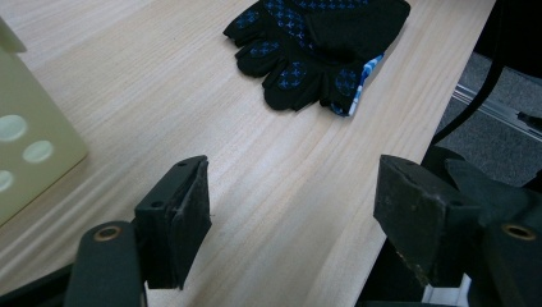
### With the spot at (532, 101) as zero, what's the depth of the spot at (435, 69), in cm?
-89.4 cm.

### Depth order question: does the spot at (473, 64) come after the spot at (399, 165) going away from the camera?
yes

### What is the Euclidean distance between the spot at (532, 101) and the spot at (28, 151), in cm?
About 149.5 cm apart.

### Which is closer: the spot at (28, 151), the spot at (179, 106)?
I'd say the spot at (28, 151).

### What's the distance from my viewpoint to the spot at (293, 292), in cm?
It's about 10.5 cm away.

